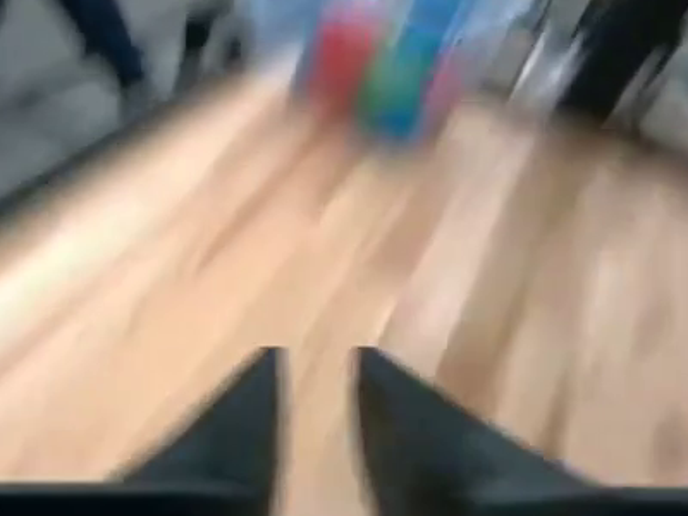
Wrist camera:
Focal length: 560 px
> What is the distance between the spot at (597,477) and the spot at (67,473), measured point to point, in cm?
The distance is about 31.2 centimetres.
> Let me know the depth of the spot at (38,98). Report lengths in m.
I'd estimate 2.043 metres.
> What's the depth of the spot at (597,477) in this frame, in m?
The spot at (597,477) sits about 0.357 metres away.
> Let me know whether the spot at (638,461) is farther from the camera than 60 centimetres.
no
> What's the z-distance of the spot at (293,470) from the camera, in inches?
About 12.2 inches.
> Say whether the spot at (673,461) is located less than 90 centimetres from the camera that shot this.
yes
